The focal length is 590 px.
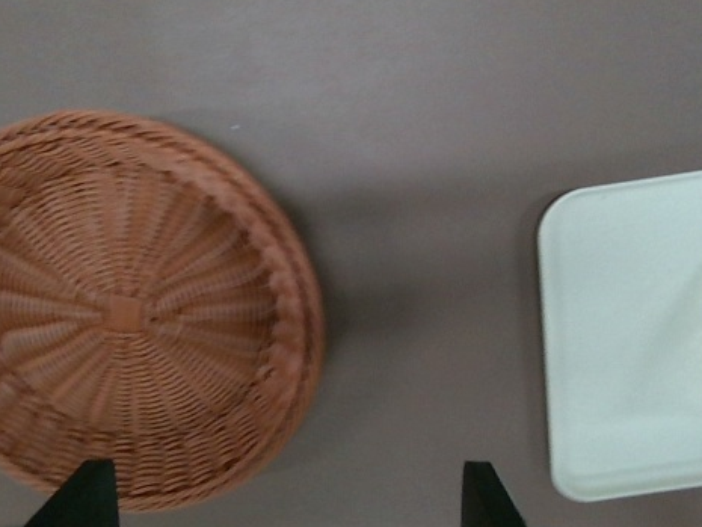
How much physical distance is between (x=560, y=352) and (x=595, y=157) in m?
0.152

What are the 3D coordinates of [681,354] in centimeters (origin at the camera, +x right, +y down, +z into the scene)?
(26.3, 7.3, 46.9)

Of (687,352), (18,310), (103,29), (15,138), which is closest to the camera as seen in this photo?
(15,138)

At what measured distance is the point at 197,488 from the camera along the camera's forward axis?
0.428 m

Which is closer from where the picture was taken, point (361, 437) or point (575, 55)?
point (575, 55)

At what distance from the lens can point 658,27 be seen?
0.408m

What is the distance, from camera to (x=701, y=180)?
43.4 centimetres

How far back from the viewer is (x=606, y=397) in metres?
0.477

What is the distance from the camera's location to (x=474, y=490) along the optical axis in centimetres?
13.1

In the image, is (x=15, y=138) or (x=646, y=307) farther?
(x=646, y=307)

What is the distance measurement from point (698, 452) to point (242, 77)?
1.556ft

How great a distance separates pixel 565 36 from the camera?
16.08 inches

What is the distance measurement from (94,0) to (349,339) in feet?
0.983

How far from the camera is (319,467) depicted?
48.9 cm

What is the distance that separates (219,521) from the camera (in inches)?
19.71

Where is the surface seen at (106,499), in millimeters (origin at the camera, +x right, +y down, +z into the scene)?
(-60, 58, 140)

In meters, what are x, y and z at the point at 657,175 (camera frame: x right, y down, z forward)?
(0.224, -0.064, 0.434)

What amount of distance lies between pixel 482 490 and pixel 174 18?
1.237ft

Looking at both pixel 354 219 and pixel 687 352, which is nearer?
pixel 354 219

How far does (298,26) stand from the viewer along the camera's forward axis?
0.402 m

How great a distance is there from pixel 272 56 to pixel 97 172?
5.79 inches

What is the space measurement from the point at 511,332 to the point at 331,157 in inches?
7.69

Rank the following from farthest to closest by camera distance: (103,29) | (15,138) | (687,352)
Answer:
(687,352)
(103,29)
(15,138)
